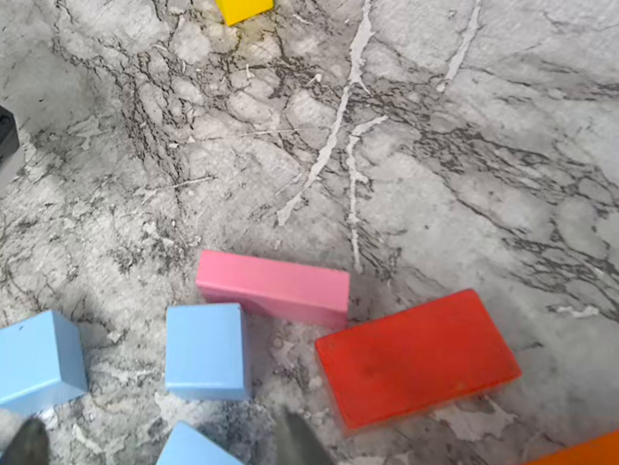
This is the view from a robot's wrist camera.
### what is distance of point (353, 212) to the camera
26.0cm

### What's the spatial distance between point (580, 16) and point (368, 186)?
14.3cm

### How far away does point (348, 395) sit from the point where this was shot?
19.8cm

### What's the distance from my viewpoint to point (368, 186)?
26.6cm

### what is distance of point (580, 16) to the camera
30.2cm

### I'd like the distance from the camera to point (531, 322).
24.0cm

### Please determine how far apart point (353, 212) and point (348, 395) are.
8.8cm

